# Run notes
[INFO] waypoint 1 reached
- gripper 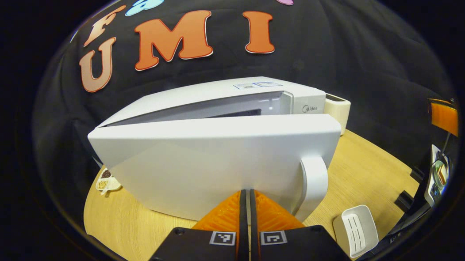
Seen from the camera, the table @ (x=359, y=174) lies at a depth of 0.29 metres.
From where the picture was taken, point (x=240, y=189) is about 0.15 metres away.
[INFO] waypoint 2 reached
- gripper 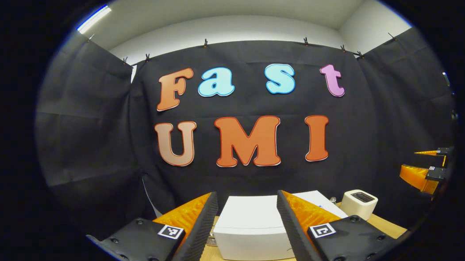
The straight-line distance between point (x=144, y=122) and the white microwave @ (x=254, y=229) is 1.09 metres.
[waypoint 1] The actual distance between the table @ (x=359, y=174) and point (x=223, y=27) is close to 0.89 metres.
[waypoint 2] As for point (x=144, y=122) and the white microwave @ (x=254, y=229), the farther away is point (x=144, y=122).
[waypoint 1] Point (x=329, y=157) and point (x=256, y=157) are 0.08 metres apart.
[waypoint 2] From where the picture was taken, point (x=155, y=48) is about 1.14 metres away.
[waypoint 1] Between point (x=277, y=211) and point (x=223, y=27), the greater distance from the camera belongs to point (x=223, y=27).
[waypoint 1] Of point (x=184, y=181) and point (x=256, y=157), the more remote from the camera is point (x=184, y=181).
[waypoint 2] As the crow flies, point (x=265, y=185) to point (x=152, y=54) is 1.74 metres.
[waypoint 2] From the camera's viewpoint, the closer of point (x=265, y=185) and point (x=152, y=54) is point (x=265, y=185).
